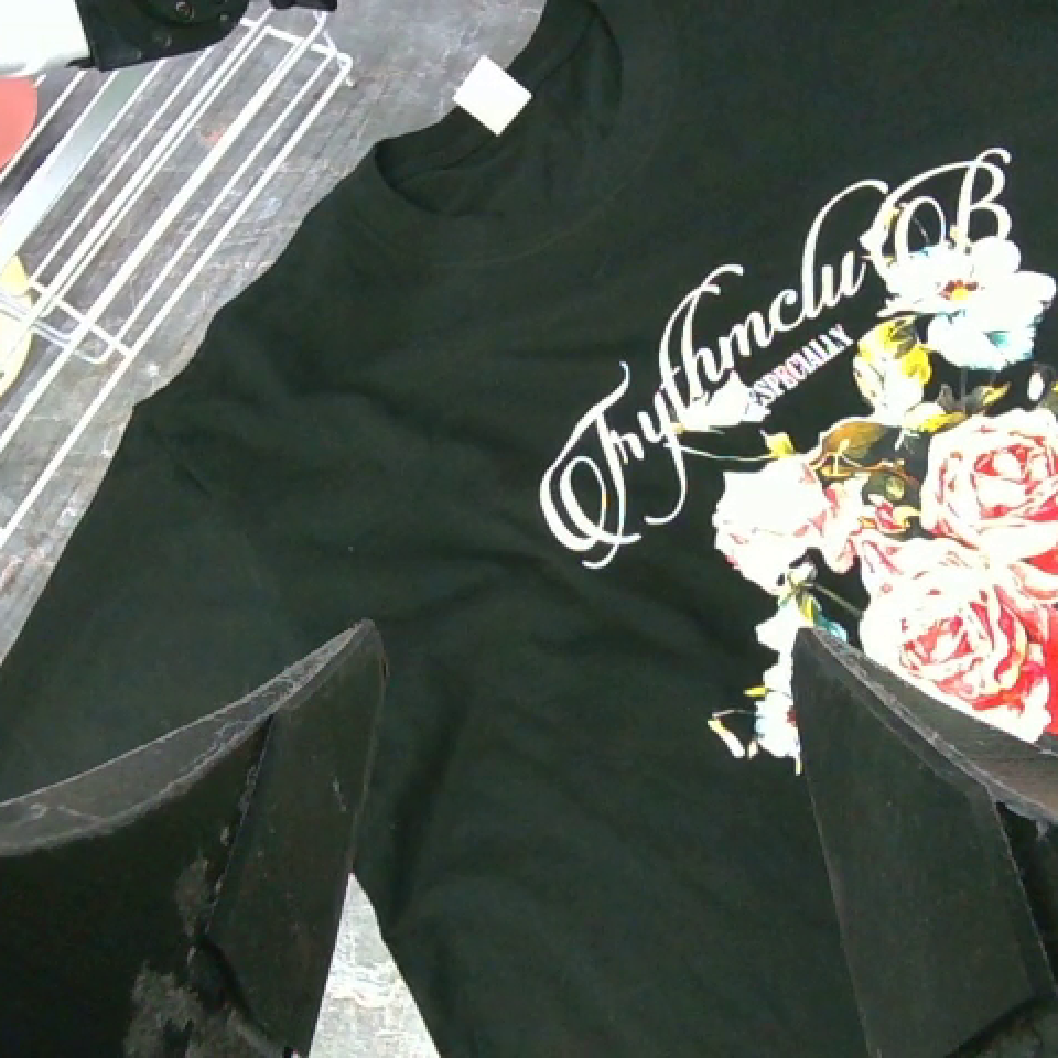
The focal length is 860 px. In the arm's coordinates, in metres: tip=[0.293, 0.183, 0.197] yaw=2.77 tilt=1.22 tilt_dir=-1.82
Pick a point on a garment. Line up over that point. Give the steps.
Garment: pixel (565, 406)
Where the gripper would land: (742, 745)
Gap right in the image ≈ -0.067 m
Gap up in the image ≈ 0.145 m
Image right, in the arm's axes = (cos(yaw), sin(yaw)) = (cos(2.77), sin(2.77)) = (-0.932, 0.363)
Image up, in the arm's axes = (-sin(yaw), cos(yaw)) = (-0.363, -0.932)
Move = gap right × image right + gap up × image up = -0.067 × (-0.932, 0.363) + 0.145 × (-0.363, -0.932) = (0.010, -0.159) m
Target = tip + move = (0.293, 0.183) + (0.010, -0.159) = (0.303, 0.024) m
Length of the move = √(0.010² + (-0.159)²) = 0.159 m
Lined up before the move (within 0.02 m)? 0.159 ≥ 0.02, so no
